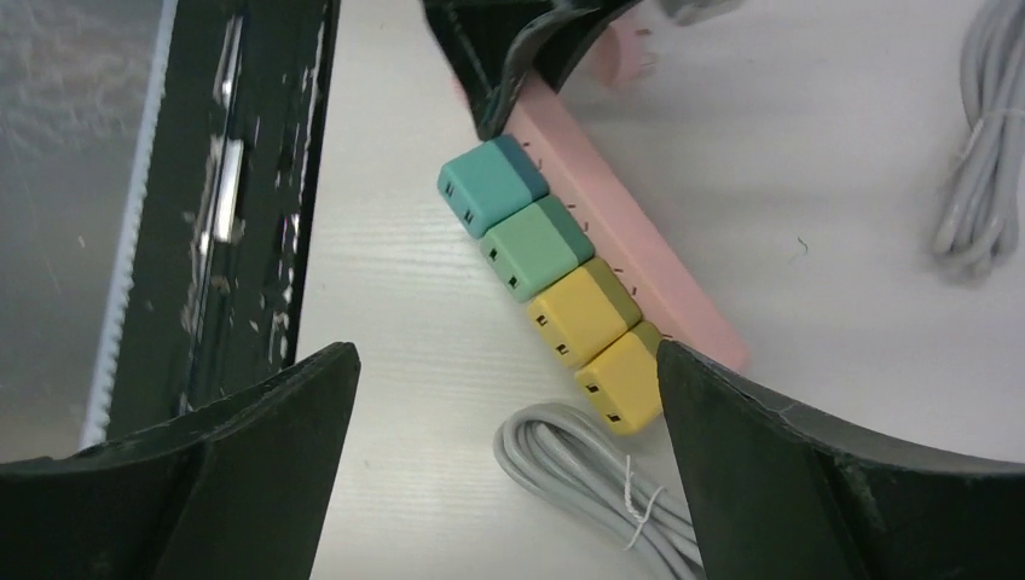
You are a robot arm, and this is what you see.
### Suppose someone rolled the teal plug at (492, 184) directly at the long pink plastic power strip. Would it head toward the right or left of the photo?
right

### To wedge a folded napkin into the gap between the long pink plastic power strip and the teal plug, which side of the long pink plastic power strip should it go against, from the camera's view: right or left?
left

